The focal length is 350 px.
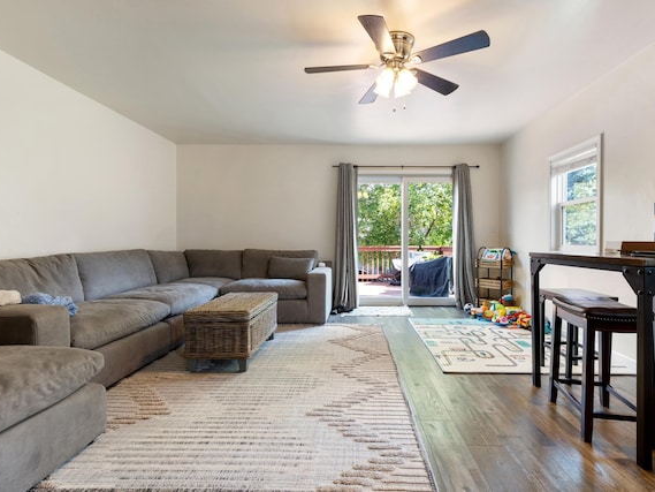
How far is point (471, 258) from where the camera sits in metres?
4.94

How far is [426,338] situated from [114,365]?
8.72ft

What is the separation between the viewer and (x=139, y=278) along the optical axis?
375 centimetres

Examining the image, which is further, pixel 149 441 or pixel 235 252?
pixel 235 252

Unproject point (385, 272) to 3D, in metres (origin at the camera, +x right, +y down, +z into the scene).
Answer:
(0.88, 0.40, 5.37)

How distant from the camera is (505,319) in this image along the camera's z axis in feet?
13.2

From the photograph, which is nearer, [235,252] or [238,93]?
[238,93]

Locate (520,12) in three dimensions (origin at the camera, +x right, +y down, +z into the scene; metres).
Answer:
(1.14, -1.38, 2.05)

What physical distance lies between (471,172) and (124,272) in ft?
15.1

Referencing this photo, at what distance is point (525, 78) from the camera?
9.67 feet

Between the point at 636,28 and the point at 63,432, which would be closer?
the point at 63,432

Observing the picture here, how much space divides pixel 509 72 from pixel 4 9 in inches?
136

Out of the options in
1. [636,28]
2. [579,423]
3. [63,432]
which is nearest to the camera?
[63,432]

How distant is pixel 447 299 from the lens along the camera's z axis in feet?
16.8

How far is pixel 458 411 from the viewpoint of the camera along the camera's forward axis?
6.57ft

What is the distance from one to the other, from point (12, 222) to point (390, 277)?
4342 mm

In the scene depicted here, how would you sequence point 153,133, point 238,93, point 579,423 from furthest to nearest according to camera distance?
point 153,133 > point 238,93 > point 579,423

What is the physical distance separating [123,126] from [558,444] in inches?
188

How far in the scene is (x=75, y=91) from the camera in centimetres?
333

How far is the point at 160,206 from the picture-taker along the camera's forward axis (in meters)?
4.85

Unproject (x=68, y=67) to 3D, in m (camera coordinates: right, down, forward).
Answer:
(-2.07, -1.43, 2.85)

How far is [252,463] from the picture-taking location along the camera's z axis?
1531mm

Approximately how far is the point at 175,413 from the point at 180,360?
941 mm
